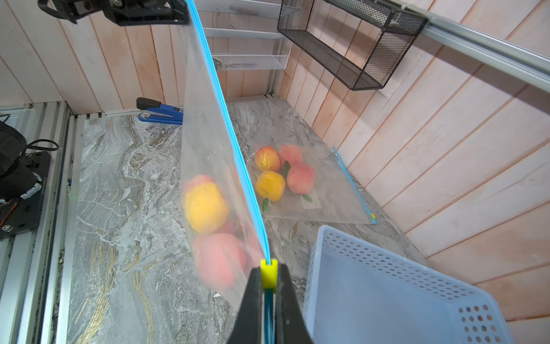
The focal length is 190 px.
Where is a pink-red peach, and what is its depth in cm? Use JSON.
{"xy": [300, 178], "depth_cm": 49.5}
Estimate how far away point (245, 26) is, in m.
0.624
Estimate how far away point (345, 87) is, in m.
0.585
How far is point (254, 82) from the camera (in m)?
0.816
